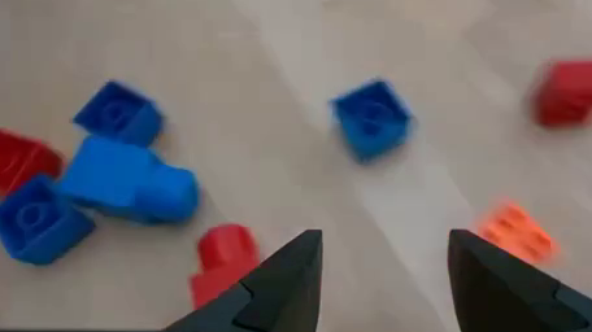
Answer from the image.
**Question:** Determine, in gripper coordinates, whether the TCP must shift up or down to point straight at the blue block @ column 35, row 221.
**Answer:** Down.

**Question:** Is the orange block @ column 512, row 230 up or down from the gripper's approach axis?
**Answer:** Down.

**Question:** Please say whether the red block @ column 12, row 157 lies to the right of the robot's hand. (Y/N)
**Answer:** N

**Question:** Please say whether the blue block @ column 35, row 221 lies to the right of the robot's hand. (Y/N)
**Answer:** N

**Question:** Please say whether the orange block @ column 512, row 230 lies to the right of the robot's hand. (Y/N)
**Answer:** Y

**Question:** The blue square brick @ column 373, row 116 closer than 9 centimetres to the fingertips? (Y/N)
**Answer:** N

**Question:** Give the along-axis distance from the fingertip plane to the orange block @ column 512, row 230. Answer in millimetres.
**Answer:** Approximately 75 millimetres.

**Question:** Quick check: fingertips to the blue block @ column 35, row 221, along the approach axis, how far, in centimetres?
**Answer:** About 9.3 centimetres.

